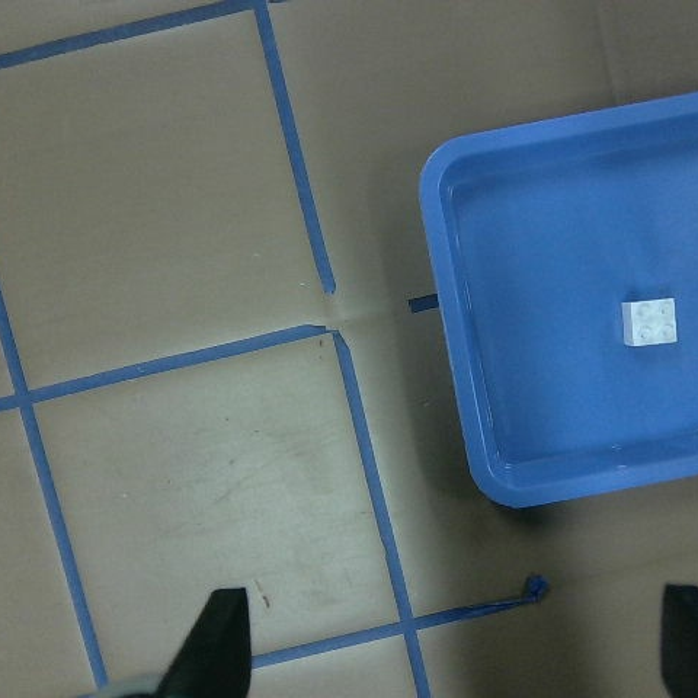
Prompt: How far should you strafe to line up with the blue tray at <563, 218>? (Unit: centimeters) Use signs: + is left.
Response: -10

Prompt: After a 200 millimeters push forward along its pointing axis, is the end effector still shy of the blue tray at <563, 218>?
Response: Yes.

